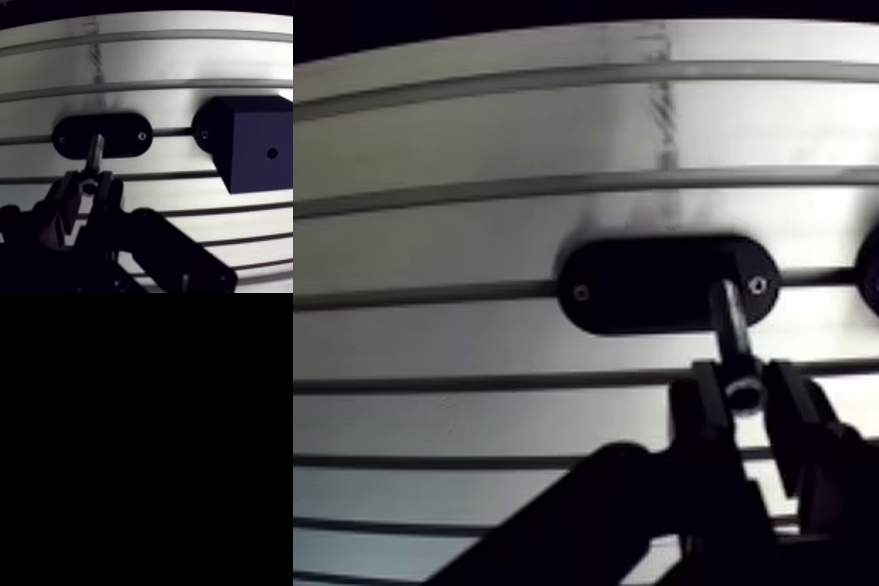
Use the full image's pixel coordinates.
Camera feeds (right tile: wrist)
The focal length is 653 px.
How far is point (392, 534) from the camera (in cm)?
37.3
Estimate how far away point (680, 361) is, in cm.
32.7
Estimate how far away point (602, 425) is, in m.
0.340
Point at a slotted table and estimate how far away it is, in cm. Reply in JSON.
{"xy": [388, 204], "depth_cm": 30.4}
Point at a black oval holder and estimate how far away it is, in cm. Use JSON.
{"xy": [659, 283], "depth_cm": 29.5}
